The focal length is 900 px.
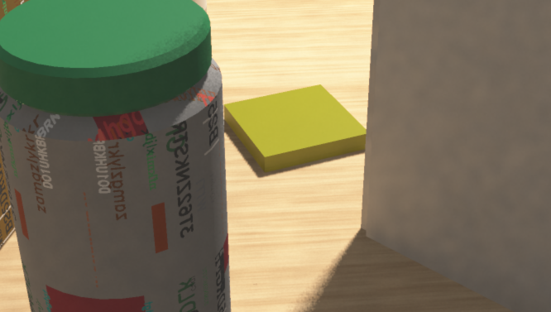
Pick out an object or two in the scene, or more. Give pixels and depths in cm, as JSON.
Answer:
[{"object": "tile", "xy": [294, 127], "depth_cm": 49.0}, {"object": "jar", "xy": [115, 163], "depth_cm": 25.1}]

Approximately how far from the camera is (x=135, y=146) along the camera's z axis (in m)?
0.250

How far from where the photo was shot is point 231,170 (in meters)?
0.472

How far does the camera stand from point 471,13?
1.101ft

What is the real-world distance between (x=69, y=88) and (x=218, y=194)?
65 mm

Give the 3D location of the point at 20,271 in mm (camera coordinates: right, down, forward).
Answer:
(-114, 52, 403)

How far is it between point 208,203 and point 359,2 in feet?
1.345

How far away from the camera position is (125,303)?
278 mm

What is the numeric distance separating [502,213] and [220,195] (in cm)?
13.3

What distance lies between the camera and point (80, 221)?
261 millimetres

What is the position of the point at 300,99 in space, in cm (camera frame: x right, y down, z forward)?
(1.4, -3.2, 51.7)

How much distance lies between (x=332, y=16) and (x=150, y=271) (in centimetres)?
39.8

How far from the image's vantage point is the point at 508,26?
12.88 inches

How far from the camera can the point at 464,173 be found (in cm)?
36.9

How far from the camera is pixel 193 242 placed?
27.9 cm
